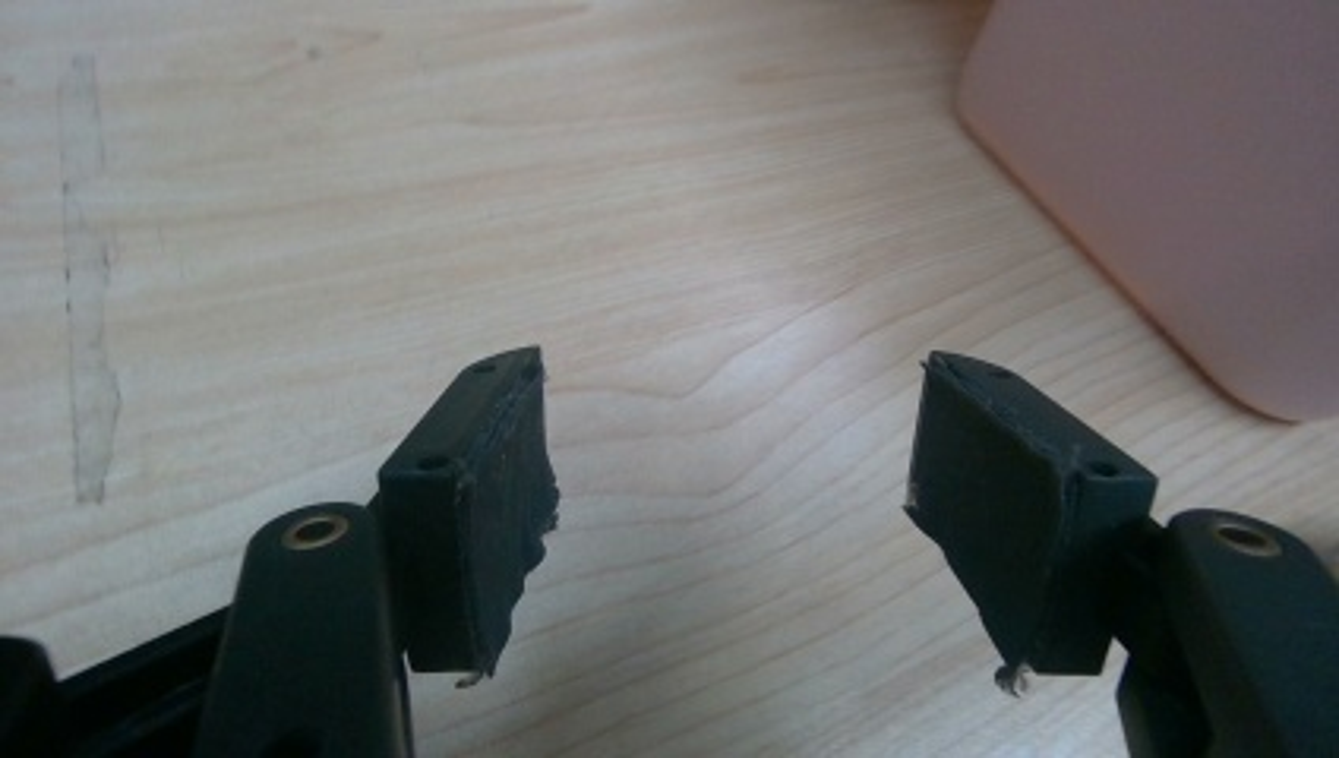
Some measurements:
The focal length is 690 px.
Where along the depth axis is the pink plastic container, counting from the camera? About 16.8 cm.
